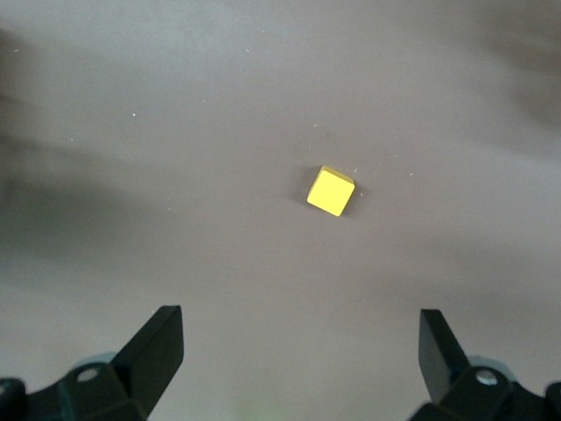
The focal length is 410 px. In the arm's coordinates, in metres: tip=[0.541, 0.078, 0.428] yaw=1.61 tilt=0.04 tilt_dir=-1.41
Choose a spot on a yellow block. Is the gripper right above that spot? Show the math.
Yellow block: at (332, 188)
Going straight down, the gripper lands at: (331, 181)
Gap right in the image ~ 0.002 m
Gap up in the image ~ -0.009 m
Image right, in the arm's axes = (cos(yaw), sin(yaw)) = (cos(1.61), sin(1.61)) = (-0.039, 0.999)
Image up, in the arm's axes = (-sin(yaw), cos(yaw)) = (-0.999, -0.039)
Move = gap right * image right + gap up * image up = 0.002 * (-0.039, 0.999) + (-0.009) * (-0.999, -0.039) = (0.009, 0.002) m
Target = tip + move = (0.541, 0.078) + (0.009, 0.002) = (0.550, 0.080) m
Distance to move = sqrt(0.009**2 + 0.002**2) = 0.009 m
Lined up (within 0.02 m)? 0.009 < 0.02, so yes
